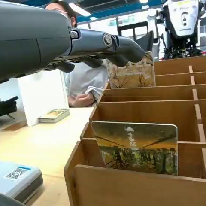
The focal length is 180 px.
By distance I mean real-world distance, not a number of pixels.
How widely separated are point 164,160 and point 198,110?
0.058 metres

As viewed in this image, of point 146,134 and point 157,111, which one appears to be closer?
point 146,134

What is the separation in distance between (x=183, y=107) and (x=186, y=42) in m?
2.028

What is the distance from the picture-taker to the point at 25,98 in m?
0.444

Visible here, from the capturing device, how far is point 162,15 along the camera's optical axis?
1.867 metres

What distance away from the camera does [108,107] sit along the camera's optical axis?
18.2 centimetres

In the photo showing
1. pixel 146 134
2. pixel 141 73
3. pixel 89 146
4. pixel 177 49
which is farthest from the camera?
pixel 177 49

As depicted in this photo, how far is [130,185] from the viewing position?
0.350 feet

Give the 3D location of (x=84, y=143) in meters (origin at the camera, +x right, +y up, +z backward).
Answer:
(-0.014, -0.030, -0.135)

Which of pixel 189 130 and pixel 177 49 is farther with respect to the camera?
pixel 177 49

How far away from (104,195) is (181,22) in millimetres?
2006

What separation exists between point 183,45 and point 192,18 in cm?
26.4

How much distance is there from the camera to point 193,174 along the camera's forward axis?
11.7 cm

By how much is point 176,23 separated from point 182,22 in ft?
0.167

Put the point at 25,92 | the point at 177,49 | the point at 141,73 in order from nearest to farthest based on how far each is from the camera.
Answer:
the point at 141,73, the point at 25,92, the point at 177,49

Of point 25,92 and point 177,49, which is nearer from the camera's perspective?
point 25,92

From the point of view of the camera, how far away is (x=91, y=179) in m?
0.117

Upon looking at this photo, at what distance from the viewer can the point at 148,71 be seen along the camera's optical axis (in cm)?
18.9

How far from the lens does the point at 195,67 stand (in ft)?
0.664

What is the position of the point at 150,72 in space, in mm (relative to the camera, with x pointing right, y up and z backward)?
(48, 31, -189)

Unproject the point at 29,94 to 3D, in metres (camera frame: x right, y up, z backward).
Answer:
(-0.184, 0.022, -0.456)

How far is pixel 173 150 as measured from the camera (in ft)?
0.319
